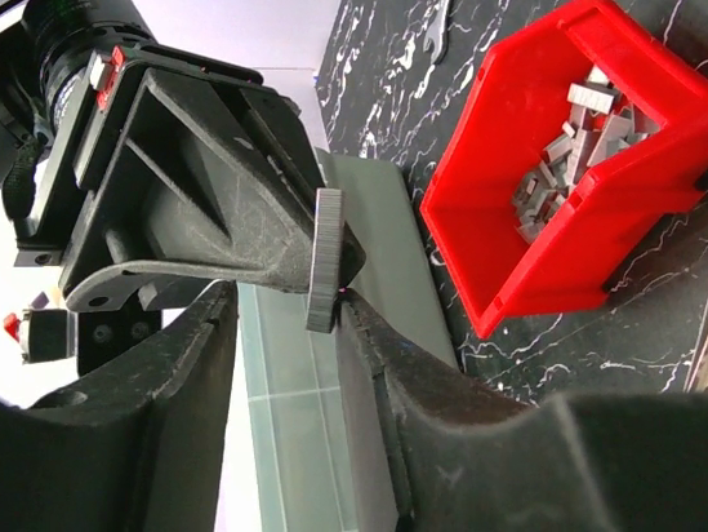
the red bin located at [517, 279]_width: 7.1 in.
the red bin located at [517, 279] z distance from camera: 12.5 in.
